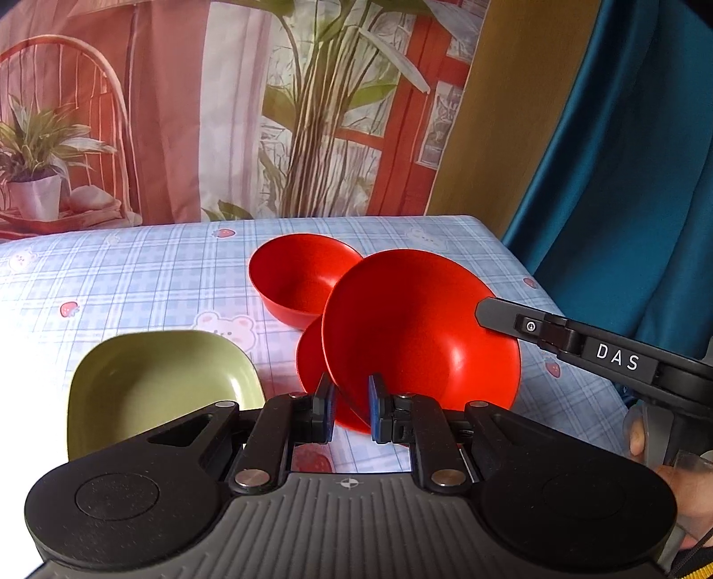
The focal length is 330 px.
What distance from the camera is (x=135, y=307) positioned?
0.298 metres

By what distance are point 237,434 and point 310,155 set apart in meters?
0.478

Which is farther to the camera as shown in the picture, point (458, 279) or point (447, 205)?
point (447, 205)

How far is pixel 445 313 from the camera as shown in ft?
0.682

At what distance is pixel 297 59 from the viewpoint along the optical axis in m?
0.367

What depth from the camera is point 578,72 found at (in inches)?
16.30

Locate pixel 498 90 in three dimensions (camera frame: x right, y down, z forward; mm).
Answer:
(252, -357, 443)

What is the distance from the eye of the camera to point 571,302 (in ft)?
1.433

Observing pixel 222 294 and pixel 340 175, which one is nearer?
pixel 222 294

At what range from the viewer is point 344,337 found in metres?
0.186

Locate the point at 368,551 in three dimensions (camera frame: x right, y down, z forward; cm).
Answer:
(0.3, 3.9, 4.1)

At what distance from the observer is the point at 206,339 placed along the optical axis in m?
0.239

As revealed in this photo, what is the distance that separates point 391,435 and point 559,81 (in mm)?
695

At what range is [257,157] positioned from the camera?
1.524 ft

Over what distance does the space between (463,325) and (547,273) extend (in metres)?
0.419

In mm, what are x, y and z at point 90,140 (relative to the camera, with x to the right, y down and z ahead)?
(-400, -247, 351)

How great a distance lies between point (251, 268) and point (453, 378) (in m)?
0.205

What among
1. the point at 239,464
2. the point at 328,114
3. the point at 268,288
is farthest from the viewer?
the point at 328,114

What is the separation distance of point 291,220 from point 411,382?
1.141 ft

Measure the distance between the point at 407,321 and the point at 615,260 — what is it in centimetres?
36.8

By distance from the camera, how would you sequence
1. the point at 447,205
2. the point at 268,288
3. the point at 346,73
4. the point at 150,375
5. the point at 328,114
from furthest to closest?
1. the point at 447,205
2. the point at 328,114
3. the point at 346,73
4. the point at 268,288
5. the point at 150,375

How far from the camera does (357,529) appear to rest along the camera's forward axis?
46mm

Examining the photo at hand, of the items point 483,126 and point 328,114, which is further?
point 483,126
